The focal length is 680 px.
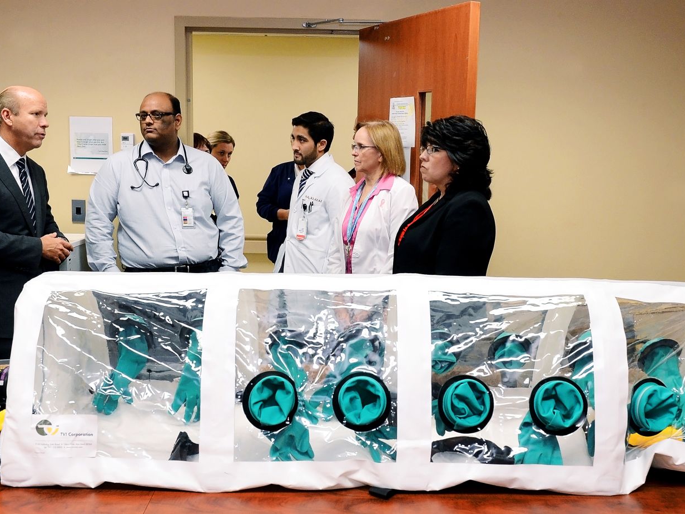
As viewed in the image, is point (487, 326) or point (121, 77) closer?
point (487, 326)

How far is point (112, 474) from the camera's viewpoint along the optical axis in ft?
4.47

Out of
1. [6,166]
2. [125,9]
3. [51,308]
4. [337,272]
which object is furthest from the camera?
[125,9]

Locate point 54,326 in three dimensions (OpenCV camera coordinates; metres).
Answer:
(-0.60, 0.14, 1.43)

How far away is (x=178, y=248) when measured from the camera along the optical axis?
279 cm

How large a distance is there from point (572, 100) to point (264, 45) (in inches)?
122

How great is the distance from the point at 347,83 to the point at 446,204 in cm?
435

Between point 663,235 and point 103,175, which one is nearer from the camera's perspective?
point 103,175

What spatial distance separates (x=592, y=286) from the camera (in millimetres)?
1469

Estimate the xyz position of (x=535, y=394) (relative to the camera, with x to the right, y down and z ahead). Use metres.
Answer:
(0.39, 0.28, 1.38)

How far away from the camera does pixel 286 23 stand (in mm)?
4026

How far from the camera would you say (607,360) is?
138 centimetres

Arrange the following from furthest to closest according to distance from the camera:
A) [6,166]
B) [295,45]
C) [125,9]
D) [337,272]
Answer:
1. [295,45]
2. [125,9]
3. [337,272]
4. [6,166]

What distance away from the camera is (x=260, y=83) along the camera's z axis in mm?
6249

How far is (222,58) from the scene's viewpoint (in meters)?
6.22

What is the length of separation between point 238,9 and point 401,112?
1.39m

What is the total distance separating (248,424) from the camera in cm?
138

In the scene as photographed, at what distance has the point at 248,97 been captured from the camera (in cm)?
625

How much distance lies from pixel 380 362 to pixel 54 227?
1777 mm

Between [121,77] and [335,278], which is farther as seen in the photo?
[121,77]

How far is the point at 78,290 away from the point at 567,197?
133 inches

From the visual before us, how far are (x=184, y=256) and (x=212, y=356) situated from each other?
1485mm

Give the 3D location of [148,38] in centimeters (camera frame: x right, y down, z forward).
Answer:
(-114, -128, 402)
